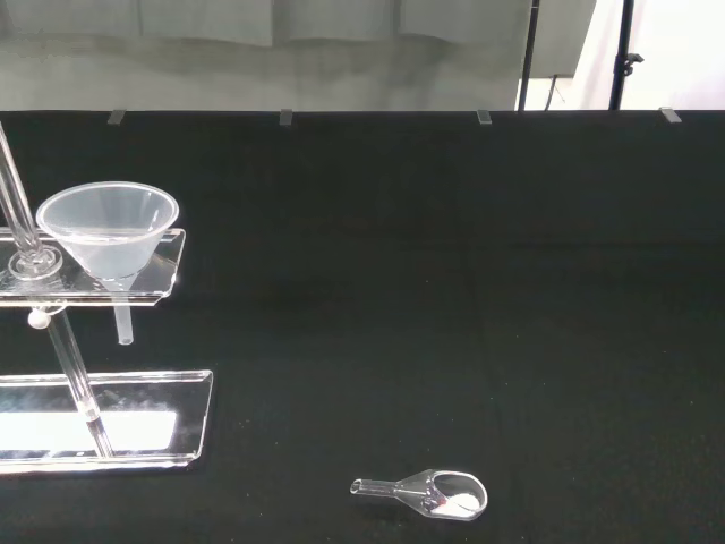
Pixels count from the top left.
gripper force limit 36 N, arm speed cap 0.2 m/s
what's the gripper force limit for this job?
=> The gripper force limit is 36 N.
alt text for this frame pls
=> A clear stand holding a translucent funnel, with a small clear scoop of white material on a black surface.
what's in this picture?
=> A translucent funnel sits in a clear two-tier stand at the left, and a clear scoop with something white in it lies on a black surface.
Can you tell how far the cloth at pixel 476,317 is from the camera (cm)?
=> 71.3
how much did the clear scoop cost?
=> Can't tell from the photo.
